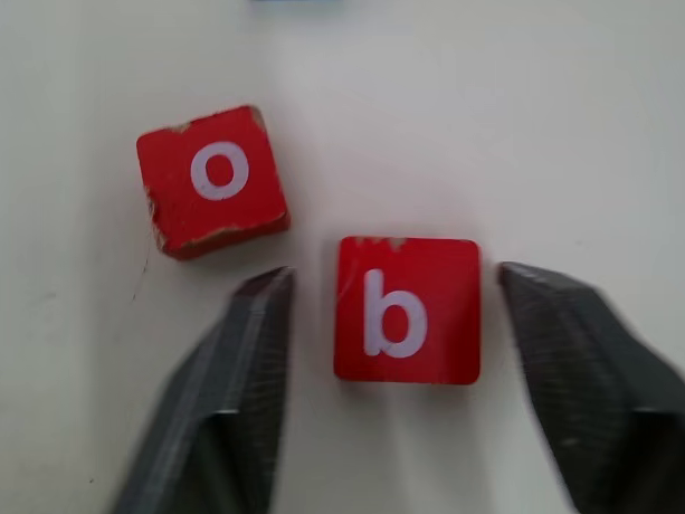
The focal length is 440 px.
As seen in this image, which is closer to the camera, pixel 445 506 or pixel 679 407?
pixel 679 407

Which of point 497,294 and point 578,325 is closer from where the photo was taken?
point 578,325

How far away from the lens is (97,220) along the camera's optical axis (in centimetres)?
10.9

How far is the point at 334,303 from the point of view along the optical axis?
107 mm

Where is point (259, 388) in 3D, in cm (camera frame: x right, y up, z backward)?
(-1.3, -2.1, -7.0)

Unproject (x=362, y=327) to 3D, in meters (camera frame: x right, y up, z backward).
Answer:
(0.004, -0.016, -0.097)

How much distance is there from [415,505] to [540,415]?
3.7cm

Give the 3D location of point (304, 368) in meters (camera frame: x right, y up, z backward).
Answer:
(-0.009, -0.026, -0.103)

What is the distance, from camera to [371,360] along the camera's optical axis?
95mm

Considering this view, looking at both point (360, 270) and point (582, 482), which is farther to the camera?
point (360, 270)

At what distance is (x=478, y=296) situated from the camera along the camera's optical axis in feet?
0.33

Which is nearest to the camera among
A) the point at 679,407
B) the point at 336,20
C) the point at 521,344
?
the point at 679,407

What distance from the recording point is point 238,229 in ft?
0.32

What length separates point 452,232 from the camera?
0.368 ft

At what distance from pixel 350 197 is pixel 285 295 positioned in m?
0.03

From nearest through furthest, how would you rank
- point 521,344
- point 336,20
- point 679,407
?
1. point 679,407
2. point 521,344
3. point 336,20

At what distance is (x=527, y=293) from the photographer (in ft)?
0.28

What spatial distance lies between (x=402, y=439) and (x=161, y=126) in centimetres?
9.9

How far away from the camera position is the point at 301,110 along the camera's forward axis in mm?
117

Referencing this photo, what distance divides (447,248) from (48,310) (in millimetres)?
96

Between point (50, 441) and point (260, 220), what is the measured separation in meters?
0.07

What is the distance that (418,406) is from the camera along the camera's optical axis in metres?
0.10

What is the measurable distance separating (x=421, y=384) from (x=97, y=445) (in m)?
0.08
